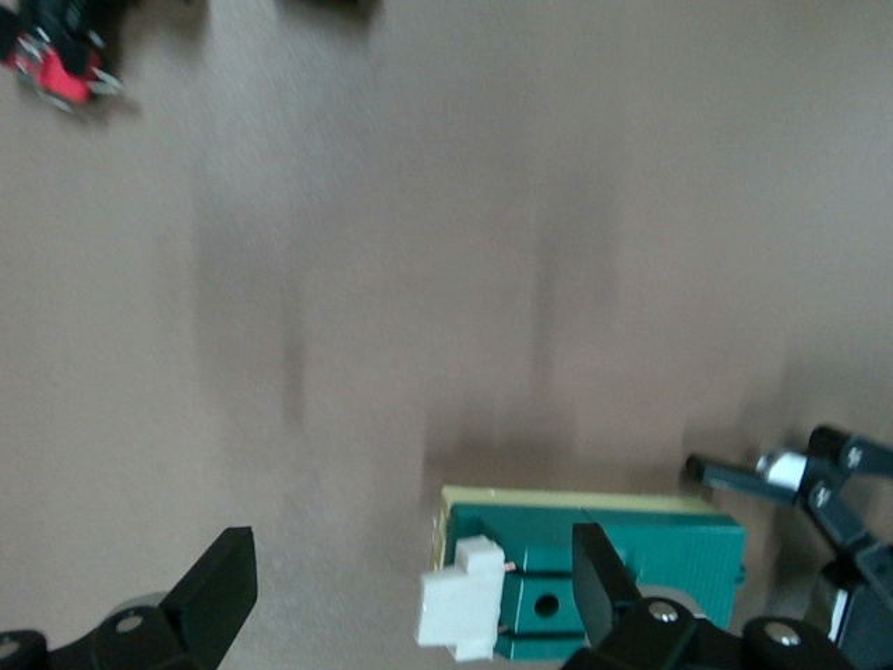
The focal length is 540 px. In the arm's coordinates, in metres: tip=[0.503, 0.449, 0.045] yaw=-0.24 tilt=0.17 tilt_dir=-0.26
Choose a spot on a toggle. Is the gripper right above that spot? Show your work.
Toggle: at (461, 612)
Spot straight below the gripper: (399, 471)
Error right in the picture ≈ 0.016 m
Error up in the picture ≈ -0.031 m
Picture right, in the arm's axes = (cos(yaw), sin(yaw)) = (cos(-0.24), sin(-0.24)) = (0.971, -0.238)
Picture up, in the arm's axes = (-sin(yaw), cos(yaw)) = (0.238, 0.971)
Move = error right × picture right + error up × picture up = 0.016 × (0.971, -0.238) + (-0.031) × (0.238, 0.971) = (0.008, -0.034) m
Goal = tip + move = (0.503, 0.449) + (0.008, -0.034) = (0.511, 0.415) m
Length of the move = √(0.008² + (-0.034)²) = 0.035 m
Lined up (within 0.02 m)? 0.035 ≥ 0.02, so no
